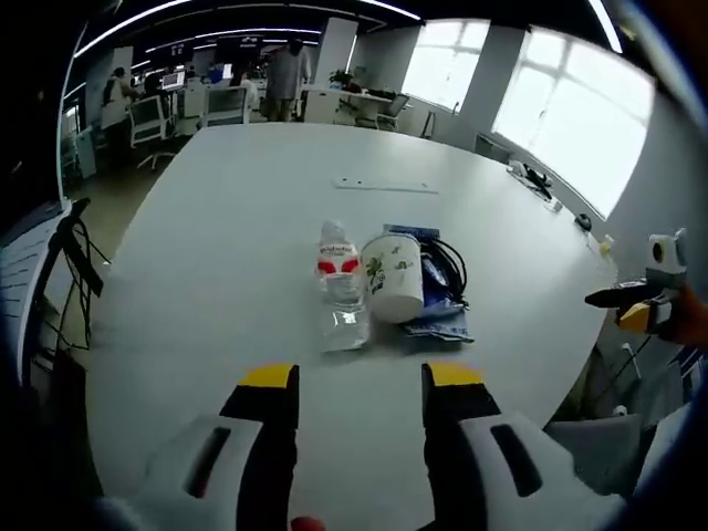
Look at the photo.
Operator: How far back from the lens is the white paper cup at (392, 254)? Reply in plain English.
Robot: Maybe 23.9 centimeters.
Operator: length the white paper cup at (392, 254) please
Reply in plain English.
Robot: About 9.6 centimeters.
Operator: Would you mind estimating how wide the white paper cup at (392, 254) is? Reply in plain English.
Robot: Roughly 5.8 centimeters.
